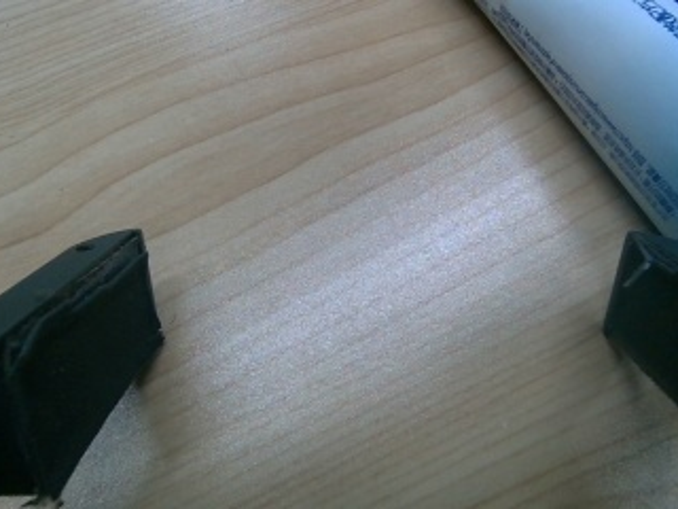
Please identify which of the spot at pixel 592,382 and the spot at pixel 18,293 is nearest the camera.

the spot at pixel 18,293

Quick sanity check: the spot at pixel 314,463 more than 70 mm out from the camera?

yes

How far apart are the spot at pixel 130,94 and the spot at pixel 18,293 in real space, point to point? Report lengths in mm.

78 mm

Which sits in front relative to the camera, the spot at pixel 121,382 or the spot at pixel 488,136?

the spot at pixel 121,382

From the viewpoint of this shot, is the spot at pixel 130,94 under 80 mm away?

no

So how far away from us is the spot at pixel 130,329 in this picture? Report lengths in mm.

78 mm

